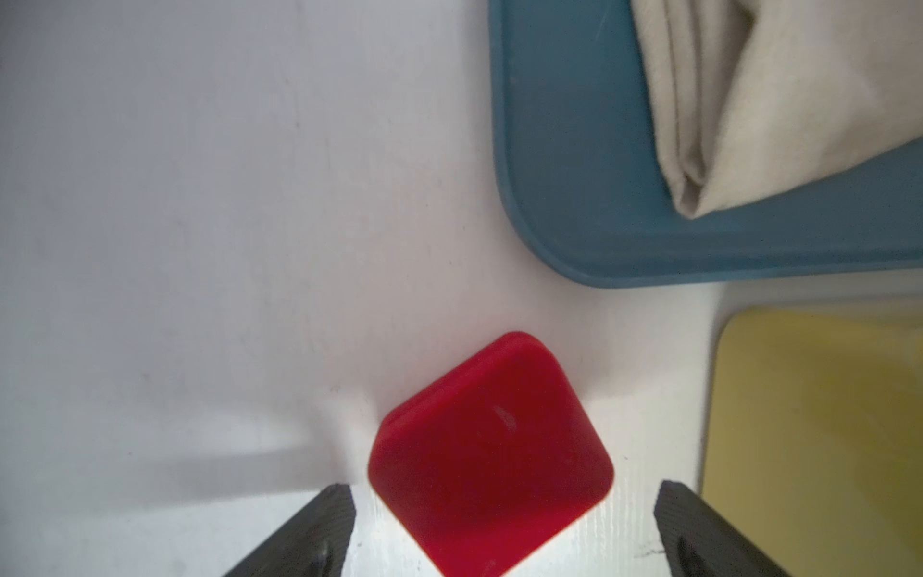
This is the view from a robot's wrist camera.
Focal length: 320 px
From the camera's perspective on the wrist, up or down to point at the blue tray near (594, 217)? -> up
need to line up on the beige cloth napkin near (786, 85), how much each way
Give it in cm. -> 8.2 right, then 9.9 up
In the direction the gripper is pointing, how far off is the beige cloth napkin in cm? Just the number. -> 4.3
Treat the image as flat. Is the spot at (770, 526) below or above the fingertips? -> Below.
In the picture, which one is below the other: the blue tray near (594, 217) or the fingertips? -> The fingertips.
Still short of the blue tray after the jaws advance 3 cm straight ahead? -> Yes.
